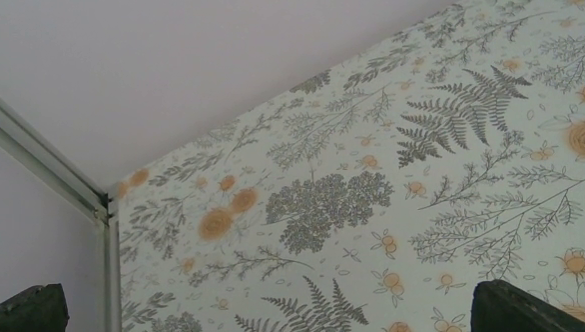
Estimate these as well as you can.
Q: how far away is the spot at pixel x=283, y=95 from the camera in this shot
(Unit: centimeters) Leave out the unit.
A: 56.8
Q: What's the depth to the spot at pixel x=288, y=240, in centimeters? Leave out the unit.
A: 42.6
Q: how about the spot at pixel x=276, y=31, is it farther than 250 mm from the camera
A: yep
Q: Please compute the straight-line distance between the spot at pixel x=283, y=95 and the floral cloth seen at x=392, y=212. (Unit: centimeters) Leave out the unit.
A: 23.4
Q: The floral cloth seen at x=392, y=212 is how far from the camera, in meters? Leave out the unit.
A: 0.407
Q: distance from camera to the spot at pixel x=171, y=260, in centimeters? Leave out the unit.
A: 45.9
